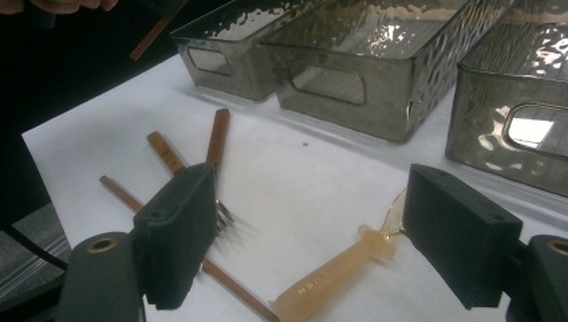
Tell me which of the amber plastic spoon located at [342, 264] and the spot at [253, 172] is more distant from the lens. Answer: spot at [253, 172]
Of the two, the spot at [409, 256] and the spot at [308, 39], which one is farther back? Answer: spot at [308, 39]
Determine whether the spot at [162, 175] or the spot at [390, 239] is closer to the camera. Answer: spot at [390, 239]
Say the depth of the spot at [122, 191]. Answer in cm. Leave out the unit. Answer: 28.5
